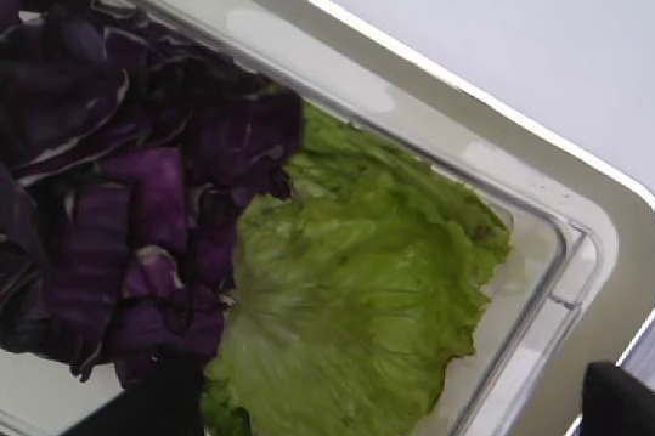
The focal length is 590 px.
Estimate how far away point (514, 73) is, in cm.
19.6
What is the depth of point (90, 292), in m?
0.194
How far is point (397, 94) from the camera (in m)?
0.198
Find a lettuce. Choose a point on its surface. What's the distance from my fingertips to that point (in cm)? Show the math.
Where the fingertips would meet: at (391, 407), depth ≈ 11.9 cm
Lettuce: at (354, 323), depth ≈ 18.3 cm
Ahead = object depth − fingertip depth = 18.3 − 11.9 = 6.4 cm
Right of the fingertips ≈ -1.2 cm
Down from the fingertips ≈ -0.8 cm
Distance = √(ahead² + right² + down²) = √(6.4² + (-1.2)² + (-0.8)²) = 6.6 cm
